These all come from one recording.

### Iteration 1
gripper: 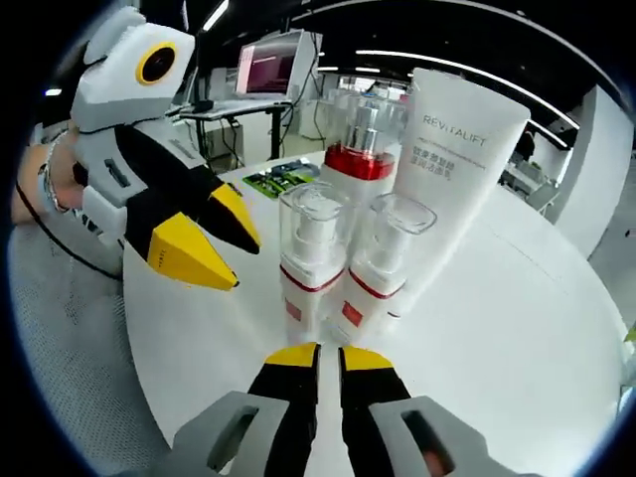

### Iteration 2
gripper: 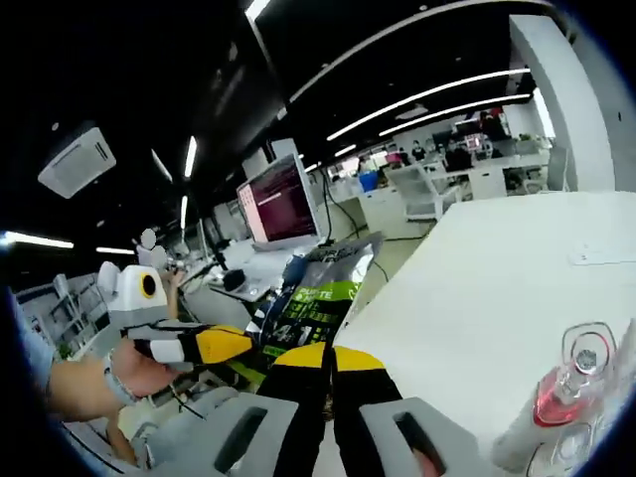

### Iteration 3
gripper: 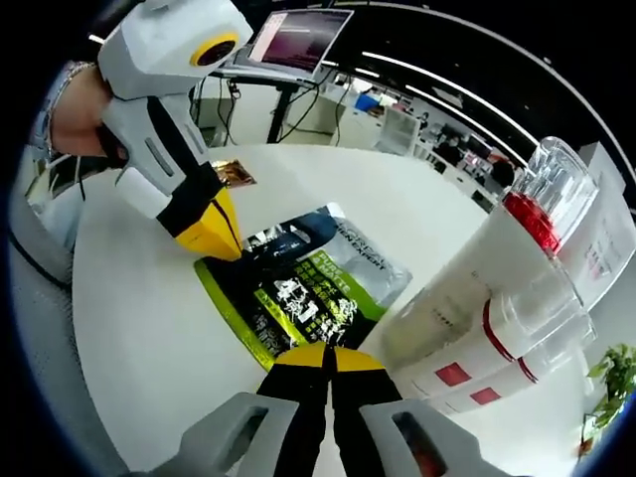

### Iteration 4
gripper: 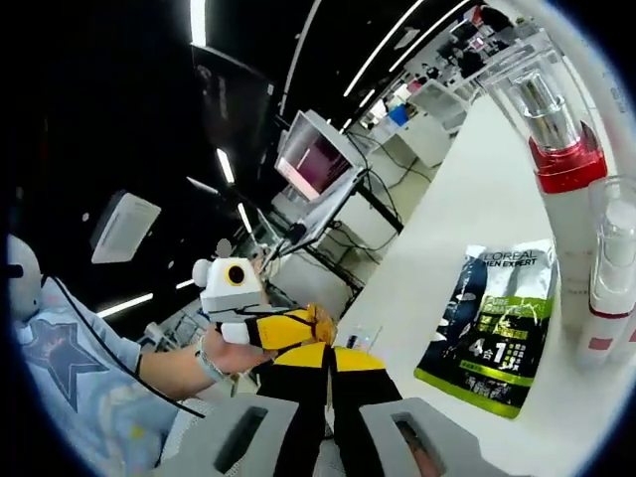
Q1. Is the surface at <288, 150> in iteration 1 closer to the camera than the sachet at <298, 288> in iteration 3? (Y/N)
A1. N

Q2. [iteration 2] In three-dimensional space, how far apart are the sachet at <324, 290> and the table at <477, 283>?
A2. 34.9 centimetres

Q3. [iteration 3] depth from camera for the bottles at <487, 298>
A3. 7.9 centimetres

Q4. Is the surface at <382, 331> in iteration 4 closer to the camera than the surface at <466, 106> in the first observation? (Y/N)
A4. N

